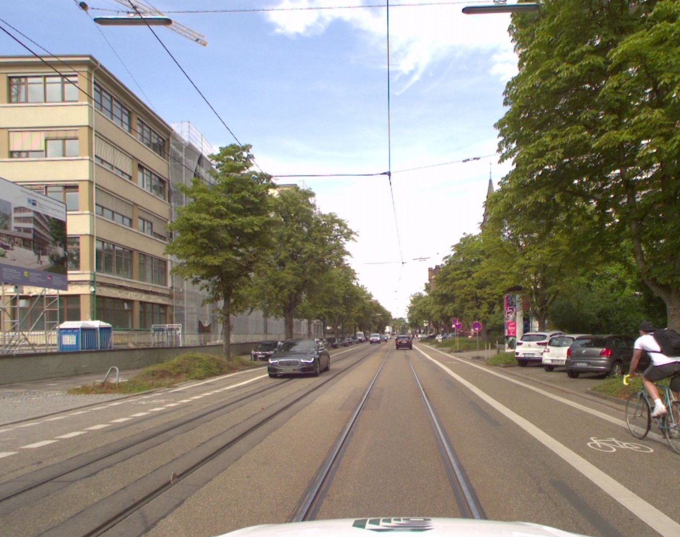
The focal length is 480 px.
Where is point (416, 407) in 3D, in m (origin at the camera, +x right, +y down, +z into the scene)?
(1.61, 2.86, 9.62)

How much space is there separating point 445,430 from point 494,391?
19.2 feet

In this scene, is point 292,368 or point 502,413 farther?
point 292,368

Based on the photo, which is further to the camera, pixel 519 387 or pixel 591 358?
pixel 591 358

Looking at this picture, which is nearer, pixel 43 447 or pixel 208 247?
pixel 43 447

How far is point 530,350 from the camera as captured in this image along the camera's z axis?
20.5 metres

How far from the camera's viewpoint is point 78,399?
45.4 feet

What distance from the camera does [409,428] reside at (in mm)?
7351

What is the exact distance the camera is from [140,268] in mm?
45270

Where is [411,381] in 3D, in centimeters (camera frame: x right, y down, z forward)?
(237, 364, 1516)

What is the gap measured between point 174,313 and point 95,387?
108 feet

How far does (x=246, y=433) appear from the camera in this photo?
24.7ft

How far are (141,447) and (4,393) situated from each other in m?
10.3

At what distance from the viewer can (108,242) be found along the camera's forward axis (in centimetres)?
3893

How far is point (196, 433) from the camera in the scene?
757cm

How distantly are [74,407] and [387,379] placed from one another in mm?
9172

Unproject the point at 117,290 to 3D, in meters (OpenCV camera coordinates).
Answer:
(-17.18, 1.94, 39.51)

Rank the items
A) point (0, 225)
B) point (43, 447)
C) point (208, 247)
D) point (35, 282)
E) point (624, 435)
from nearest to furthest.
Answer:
point (624, 435), point (43, 447), point (0, 225), point (35, 282), point (208, 247)

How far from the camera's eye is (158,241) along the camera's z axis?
46.3 meters

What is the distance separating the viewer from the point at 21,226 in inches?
734

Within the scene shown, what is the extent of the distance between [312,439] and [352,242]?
30.6 meters

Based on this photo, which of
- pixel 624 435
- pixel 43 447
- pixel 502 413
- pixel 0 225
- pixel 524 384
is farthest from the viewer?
pixel 0 225

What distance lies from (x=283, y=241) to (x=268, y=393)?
25.0 meters
